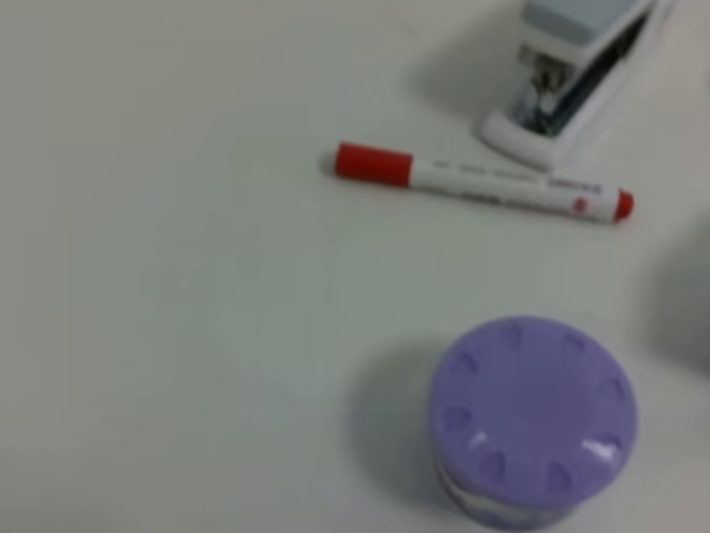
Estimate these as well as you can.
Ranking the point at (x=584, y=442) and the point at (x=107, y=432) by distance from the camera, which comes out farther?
The point at (x=107, y=432).

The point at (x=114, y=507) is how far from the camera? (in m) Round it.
0.38 m.

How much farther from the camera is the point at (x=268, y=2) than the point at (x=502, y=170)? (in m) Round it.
0.08 m.

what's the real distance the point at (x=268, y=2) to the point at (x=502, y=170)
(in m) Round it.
0.18 m.

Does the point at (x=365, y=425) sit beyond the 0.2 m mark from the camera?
Yes.

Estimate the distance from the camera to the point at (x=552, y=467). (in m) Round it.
0.34 m.

